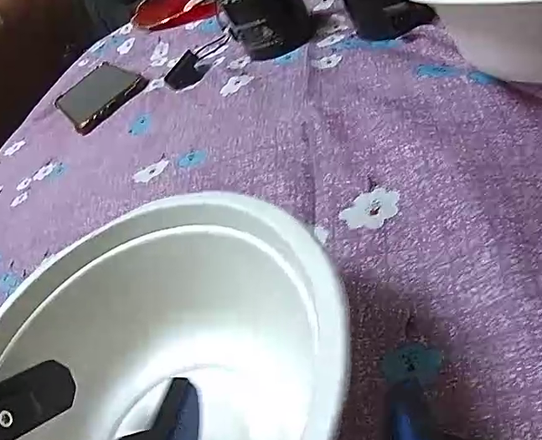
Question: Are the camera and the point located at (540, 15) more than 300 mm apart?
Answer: nope

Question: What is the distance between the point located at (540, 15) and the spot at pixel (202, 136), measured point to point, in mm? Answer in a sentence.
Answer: distance from the point located at (540, 15) to the spot at pixel (202, 136) is roughly 211 mm

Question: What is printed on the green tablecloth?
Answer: The cloth is purple, not green, and it has white and blue flowers.

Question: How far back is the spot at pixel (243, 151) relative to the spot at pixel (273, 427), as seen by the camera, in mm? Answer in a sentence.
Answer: In this image, the spot at pixel (243, 151) is behind the spot at pixel (273, 427) by roughly 141 mm.

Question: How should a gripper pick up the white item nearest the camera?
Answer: Pinch its rim gently with one finger inside and one outside, then lift it slowly while keeping it level.

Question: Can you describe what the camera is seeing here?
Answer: A large white bowl sits in the foreground on a purple cloth patterned with white and blue flowers. Farther back are a dark flat rectangular object, a small black clip-like item, some black objects and something red. Part of another white container shows at the upper right, and dark gripper parts appear along the bottom edge.

